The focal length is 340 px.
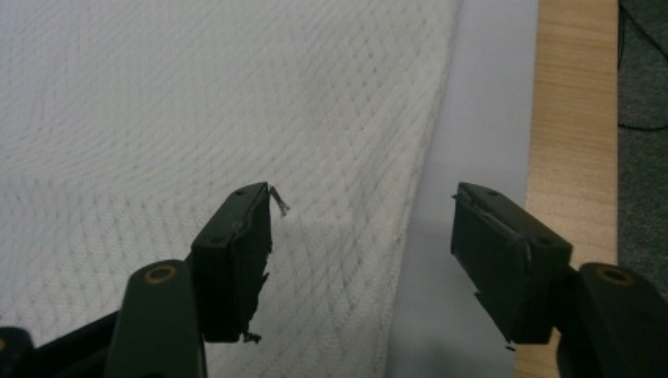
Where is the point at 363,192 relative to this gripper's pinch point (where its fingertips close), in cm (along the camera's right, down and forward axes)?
(0.4, -0.7, 3.4)

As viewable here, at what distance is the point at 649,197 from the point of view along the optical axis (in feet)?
2.759

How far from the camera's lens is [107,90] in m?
0.180

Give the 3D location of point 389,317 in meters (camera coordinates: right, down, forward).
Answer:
(0.022, 0.049, 0.132)

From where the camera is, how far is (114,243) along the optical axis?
0.153m

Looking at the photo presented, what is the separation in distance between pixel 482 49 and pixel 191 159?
151 mm

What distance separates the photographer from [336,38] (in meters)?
0.171

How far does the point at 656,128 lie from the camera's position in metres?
0.891

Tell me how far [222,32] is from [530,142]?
16.2 cm

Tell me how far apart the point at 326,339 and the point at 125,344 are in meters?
0.090

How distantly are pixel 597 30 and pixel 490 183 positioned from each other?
0.335 ft

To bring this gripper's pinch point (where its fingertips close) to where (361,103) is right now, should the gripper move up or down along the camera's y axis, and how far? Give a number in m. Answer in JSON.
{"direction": "up", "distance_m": 0.049}

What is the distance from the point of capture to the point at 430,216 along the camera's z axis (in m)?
0.146

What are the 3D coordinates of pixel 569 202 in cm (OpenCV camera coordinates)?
(10.2, 0.5, 14.6)

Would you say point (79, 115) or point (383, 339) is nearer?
point (383, 339)

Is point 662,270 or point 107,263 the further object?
point 662,270

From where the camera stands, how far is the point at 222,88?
0.172 m

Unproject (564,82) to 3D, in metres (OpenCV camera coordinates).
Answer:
(0.112, -0.052, 0.163)

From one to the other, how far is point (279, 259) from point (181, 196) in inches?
2.19

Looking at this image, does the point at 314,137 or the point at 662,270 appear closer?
the point at 314,137

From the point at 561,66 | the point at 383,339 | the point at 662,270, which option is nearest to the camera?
the point at 383,339

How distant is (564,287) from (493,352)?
7.4 cm

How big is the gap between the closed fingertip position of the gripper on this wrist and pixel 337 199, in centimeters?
3.5

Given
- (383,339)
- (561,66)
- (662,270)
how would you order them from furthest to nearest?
1. (662,270)
2. (561,66)
3. (383,339)

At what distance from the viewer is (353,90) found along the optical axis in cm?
16.2

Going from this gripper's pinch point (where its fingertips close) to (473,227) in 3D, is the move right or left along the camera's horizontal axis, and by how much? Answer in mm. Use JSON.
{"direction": "right", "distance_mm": 28}

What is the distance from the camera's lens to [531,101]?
0.517 ft
